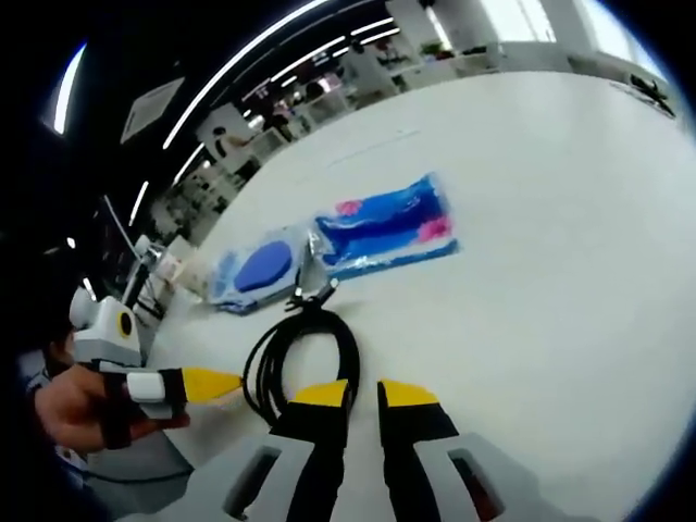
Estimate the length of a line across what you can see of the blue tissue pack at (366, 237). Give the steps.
Real size: about 13.8 cm
Endpoints: (312, 255), (448, 211)
Size in pixels = sqrt((448 - 312)^2 + (255 - 211)^2) = 143 px
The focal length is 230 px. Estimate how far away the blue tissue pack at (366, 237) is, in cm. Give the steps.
Depth = focal length * real size / size in pixels = 230 * 13.8 / 143 = 22.2 cm
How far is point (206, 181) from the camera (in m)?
3.73
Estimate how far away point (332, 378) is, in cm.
15.8
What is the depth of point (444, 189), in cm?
22.8
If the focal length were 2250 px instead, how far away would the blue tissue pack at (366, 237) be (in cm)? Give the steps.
Depth = focal length * real size / size in pixels = 2250 * 13.8 / 143 = 217.1 cm
